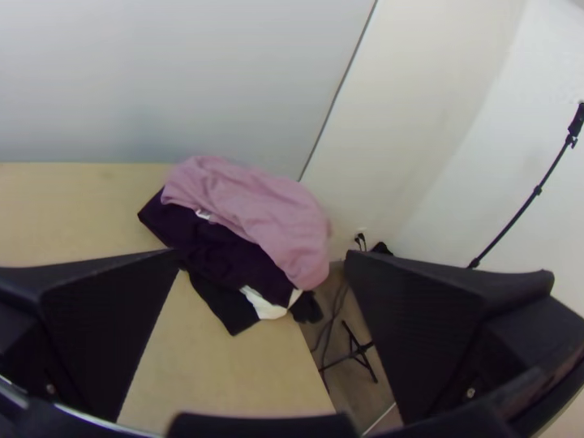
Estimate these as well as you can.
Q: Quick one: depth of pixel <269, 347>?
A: 40.0cm.
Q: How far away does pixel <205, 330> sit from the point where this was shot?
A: 38.0cm.
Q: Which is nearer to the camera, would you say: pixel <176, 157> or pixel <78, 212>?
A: Pixel <78, 212>.
